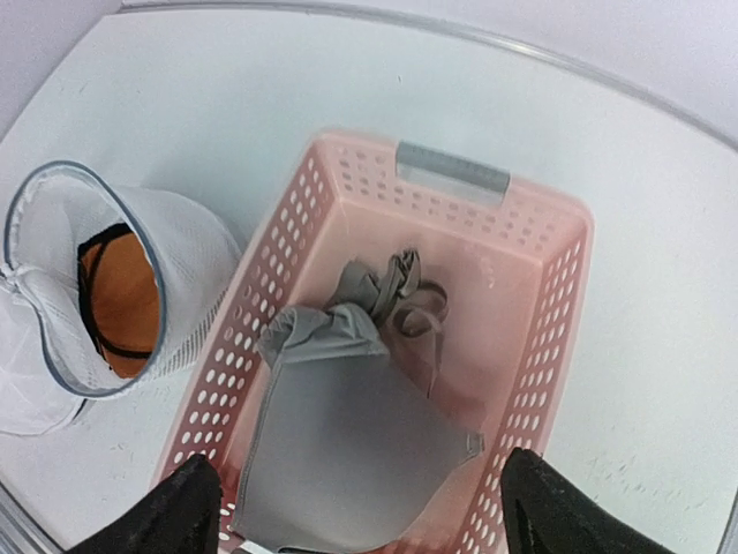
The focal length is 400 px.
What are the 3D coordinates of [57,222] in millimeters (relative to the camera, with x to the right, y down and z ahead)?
(-245, -45, 252)

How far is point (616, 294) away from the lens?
0.967ft

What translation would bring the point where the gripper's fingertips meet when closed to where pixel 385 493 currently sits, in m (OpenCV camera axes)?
(0.013, 0.070, 0.107)

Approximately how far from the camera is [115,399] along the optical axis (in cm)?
30.3

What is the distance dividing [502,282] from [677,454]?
0.227 meters

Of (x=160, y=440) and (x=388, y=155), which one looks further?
(x=160, y=440)

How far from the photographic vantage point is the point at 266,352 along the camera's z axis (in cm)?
25.8

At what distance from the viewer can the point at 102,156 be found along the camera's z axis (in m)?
0.403

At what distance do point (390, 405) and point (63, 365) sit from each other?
0.218m

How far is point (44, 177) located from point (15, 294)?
9.1cm

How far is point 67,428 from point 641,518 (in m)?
0.529

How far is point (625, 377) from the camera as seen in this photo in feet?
0.890

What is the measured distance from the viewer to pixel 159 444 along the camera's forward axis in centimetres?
28.8

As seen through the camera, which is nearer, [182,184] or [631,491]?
[631,491]

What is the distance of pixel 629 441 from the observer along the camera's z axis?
0.832 ft

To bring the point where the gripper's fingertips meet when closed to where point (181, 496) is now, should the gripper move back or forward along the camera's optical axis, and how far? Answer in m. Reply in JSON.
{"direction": "back", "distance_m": 0.020}

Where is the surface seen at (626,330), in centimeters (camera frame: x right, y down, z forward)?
(22.6, 4.5, 28.4)

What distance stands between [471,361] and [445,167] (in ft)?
0.473

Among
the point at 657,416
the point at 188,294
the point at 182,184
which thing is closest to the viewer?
the point at 188,294

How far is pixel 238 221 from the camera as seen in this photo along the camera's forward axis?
34.9 centimetres

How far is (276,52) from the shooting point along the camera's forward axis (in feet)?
1.399

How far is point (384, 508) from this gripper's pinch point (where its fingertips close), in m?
0.131

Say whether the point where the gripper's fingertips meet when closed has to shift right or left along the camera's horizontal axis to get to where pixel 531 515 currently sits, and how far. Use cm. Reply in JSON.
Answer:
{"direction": "right", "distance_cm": 4.1}

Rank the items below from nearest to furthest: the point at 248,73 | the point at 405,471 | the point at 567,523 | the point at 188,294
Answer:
the point at 567,523 → the point at 405,471 → the point at 188,294 → the point at 248,73

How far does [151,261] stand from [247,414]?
147 millimetres

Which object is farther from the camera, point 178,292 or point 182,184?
point 182,184

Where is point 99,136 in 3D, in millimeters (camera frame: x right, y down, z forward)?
(-340, -184, 416)
